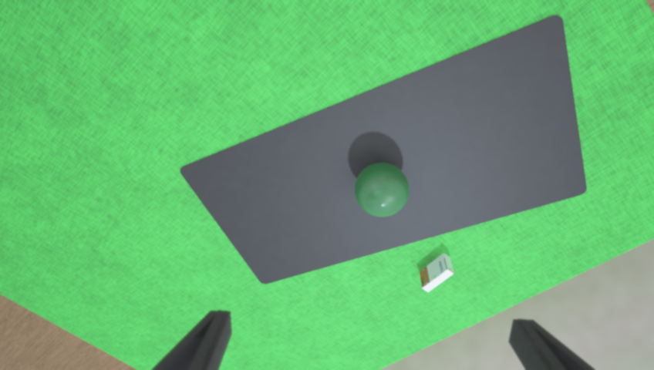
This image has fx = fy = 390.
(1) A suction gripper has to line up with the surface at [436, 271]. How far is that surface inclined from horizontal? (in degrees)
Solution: 89
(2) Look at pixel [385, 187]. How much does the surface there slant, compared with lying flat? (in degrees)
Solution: 37
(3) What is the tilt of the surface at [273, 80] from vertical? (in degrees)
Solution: 90
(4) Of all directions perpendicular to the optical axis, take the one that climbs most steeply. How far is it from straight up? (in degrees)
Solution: 58
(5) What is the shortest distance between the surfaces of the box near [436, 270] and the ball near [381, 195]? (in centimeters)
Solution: 13.0
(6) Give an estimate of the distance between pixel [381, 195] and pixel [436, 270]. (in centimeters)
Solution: 18.5
